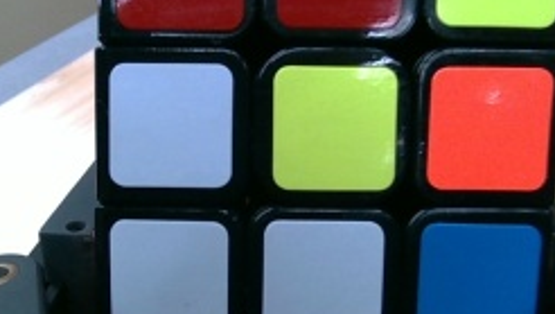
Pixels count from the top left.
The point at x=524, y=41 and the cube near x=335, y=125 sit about 2.6 centimeters from each other.
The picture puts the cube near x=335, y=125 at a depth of 6.7 centimeters.
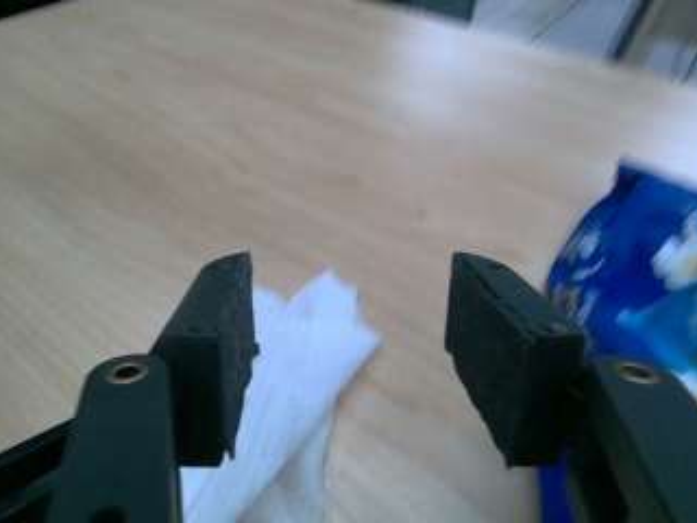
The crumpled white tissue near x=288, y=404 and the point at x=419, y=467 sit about 4.7 centimeters from each other.
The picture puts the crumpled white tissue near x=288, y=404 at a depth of 16.2 centimeters.
